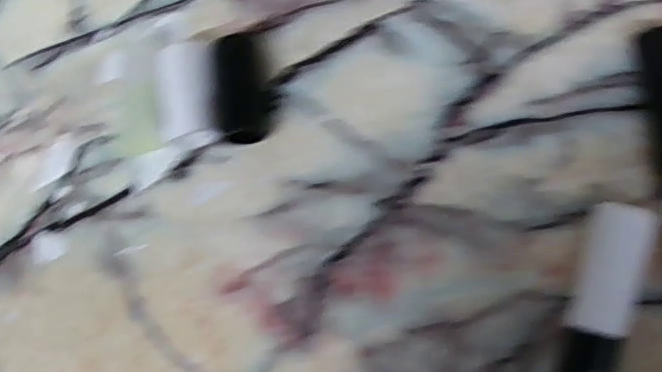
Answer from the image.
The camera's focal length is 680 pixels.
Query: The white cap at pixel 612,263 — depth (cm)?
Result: 15.7 centimeters, roughly.
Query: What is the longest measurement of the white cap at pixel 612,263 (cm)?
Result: close to 3.2 centimeters
